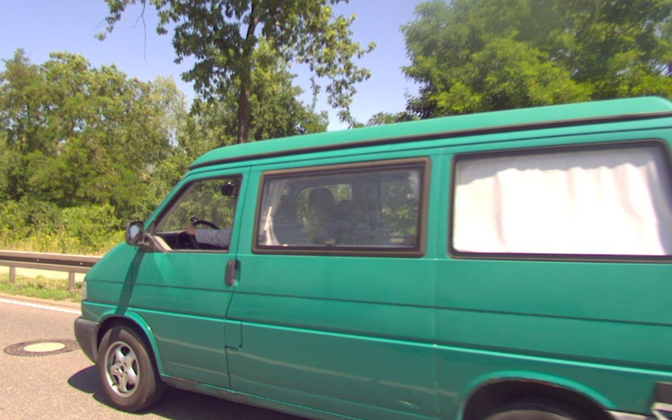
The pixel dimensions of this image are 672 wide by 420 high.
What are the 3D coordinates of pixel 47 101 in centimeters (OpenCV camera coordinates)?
(-1562, -573, 2919)

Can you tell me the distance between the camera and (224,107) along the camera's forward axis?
25.4m

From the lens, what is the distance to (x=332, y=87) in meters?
8.27

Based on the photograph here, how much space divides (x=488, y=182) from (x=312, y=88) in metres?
5.74

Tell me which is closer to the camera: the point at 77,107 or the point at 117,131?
the point at 77,107

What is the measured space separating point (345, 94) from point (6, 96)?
31.6 meters

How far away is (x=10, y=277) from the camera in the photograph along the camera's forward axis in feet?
41.7

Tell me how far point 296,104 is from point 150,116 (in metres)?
10.5

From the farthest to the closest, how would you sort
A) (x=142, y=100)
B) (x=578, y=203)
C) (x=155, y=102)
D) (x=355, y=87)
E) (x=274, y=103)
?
(x=142, y=100) > (x=155, y=102) > (x=274, y=103) > (x=355, y=87) > (x=578, y=203)

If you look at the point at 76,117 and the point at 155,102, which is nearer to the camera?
the point at 76,117

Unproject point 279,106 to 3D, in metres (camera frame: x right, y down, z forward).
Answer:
(-2.57, -4.47, 25.42)

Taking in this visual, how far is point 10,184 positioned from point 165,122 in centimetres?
1010

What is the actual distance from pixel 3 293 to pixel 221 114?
1709cm

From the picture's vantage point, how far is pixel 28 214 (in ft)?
93.6

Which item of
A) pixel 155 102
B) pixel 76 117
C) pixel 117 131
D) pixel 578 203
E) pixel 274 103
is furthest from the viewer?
pixel 155 102

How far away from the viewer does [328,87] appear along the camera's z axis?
8.22 meters

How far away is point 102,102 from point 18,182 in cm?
733

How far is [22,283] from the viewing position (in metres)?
11.6

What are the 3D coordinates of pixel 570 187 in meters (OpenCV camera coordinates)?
(0.98, -0.10, 2.63)

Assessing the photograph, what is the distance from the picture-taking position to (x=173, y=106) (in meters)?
36.0

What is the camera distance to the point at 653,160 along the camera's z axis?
263 centimetres

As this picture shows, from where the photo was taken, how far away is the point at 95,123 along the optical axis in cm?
3024

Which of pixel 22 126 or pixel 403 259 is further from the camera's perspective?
pixel 22 126
